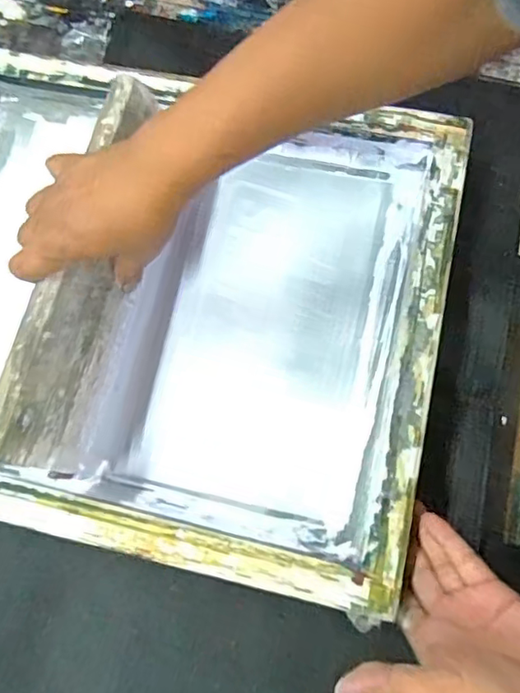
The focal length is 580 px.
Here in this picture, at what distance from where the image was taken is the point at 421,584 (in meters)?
0.452

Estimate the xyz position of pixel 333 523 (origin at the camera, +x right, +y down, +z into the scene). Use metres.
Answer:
(0.062, 0.139, 0.491)

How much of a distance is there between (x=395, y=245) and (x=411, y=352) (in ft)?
0.360

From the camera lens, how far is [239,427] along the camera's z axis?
0.517 m

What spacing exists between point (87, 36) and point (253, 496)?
0.502 meters

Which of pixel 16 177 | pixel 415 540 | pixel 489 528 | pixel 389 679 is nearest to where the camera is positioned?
pixel 389 679

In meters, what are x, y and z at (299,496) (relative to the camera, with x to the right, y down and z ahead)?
(0.035, 0.121, 0.500)

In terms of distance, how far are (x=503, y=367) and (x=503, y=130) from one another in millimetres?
244

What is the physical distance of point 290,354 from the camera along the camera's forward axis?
0.517 meters

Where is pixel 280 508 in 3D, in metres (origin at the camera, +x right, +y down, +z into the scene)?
(0.018, 0.129, 0.499)

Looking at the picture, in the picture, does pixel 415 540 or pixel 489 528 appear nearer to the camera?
pixel 415 540

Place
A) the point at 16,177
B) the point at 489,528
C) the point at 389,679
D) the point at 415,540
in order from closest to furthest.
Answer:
the point at 389,679
the point at 415,540
the point at 489,528
the point at 16,177

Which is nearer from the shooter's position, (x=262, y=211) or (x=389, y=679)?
(x=389, y=679)

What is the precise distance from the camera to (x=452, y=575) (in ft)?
1.428

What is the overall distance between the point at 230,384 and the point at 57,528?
0.176 m

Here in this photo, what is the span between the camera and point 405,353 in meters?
0.460

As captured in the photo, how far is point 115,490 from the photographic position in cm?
50.4

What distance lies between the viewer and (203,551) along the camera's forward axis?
1.504ft

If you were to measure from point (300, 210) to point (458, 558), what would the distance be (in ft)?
1.031

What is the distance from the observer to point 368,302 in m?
0.511

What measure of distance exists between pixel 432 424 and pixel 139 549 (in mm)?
266

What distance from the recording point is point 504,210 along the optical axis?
533mm

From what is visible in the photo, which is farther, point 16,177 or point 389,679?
point 16,177
